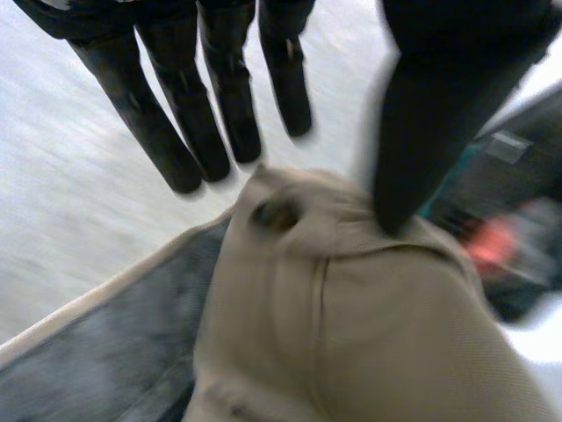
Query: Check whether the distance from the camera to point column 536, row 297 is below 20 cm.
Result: No
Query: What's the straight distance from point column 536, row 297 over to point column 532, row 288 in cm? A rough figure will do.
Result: 1 cm
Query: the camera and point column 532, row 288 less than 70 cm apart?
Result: Yes
